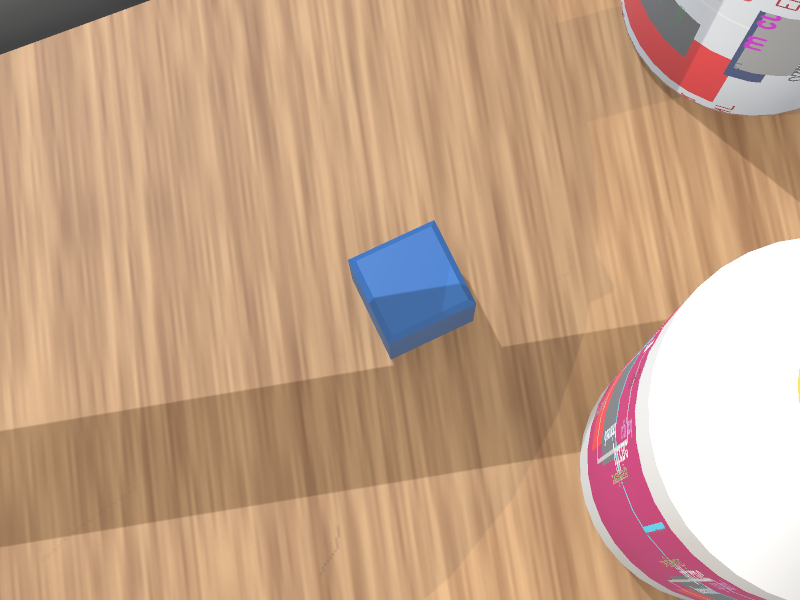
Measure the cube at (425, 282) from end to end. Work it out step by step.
Real span ≈ 2.3 cm
Edges: (367, 310), (457, 268)
Span in the image = √((457 − 367)² + (310 − 268)²) = 99 px
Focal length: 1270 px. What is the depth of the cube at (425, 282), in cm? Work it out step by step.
Depth = focal length × real span / span in the image = 1270 × 2.3 / 99 = 29.5 cm
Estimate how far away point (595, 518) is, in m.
0.300
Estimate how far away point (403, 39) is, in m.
0.335
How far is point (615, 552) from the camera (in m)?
0.300
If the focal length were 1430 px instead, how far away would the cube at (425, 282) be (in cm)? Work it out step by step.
Depth = focal length × real span / span in the image = 1430 × 2.3 / 99 = 33.2 cm
